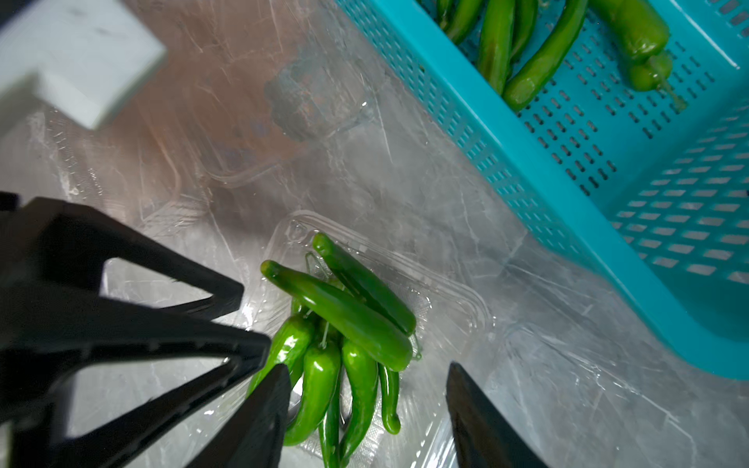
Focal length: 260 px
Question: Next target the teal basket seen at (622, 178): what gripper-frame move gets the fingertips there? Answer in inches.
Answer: right 7.5, up 1.3, forward 5.1

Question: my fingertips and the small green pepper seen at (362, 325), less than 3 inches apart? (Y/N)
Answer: Y

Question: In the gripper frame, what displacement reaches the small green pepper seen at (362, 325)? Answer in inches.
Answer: left 0.1, down 0.9, forward 1.9

